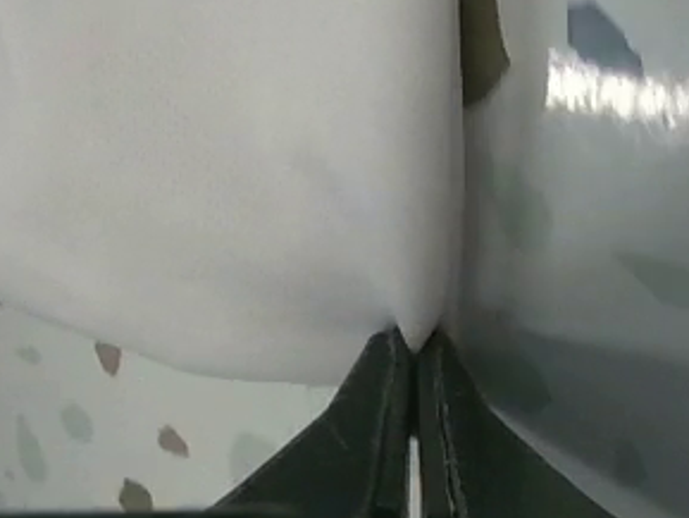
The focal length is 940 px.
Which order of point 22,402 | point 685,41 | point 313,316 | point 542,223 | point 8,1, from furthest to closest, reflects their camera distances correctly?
point 22,402 > point 8,1 > point 313,316 > point 542,223 > point 685,41

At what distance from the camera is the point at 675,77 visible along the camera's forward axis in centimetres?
11.0

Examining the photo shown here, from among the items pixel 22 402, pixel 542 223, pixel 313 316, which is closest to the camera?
pixel 542 223

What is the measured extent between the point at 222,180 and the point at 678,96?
0.240 ft

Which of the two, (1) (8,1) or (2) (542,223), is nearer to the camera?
(2) (542,223)

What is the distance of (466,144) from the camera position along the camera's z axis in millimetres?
134

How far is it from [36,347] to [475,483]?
0.574ft

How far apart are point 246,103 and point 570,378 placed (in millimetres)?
64

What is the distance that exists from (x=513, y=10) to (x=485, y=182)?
0.99 inches

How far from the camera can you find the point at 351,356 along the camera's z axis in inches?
6.01

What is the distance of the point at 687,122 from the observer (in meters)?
0.112

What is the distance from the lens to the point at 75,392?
0.770 ft

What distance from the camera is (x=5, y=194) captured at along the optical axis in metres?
0.196

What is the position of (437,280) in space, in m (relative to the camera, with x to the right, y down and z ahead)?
(0.014, 0.003, 0.138)

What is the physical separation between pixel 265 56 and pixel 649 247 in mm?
62

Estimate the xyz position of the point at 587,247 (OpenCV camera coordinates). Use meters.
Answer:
(0.034, -0.002, 0.127)

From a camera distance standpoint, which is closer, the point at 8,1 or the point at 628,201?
the point at 628,201

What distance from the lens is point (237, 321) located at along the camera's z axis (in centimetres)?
16.5

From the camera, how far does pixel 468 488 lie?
8.5 cm

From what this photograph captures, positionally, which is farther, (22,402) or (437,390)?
(22,402)

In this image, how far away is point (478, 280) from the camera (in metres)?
0.142

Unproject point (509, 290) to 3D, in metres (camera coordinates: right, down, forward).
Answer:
(0.025, 0.005, 0.139)
